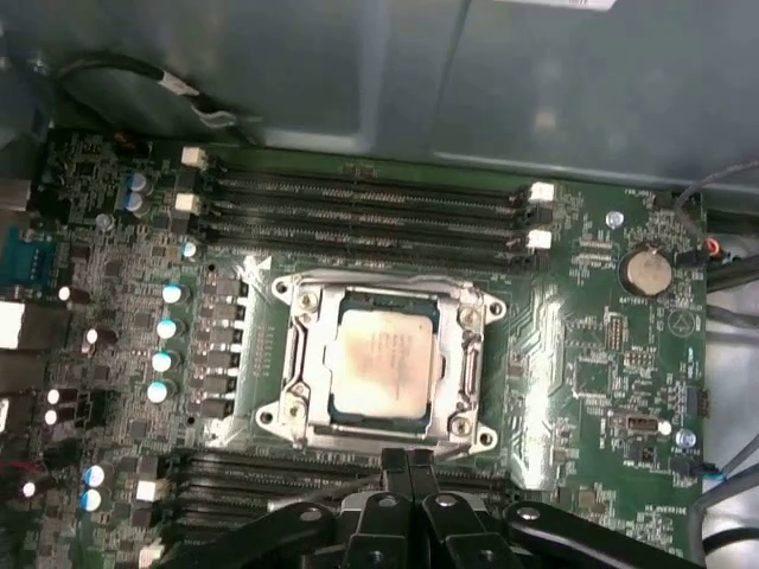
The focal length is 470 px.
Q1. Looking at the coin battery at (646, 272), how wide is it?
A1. Around 24 mm

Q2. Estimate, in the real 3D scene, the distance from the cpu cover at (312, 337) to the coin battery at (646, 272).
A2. Around 148 mm

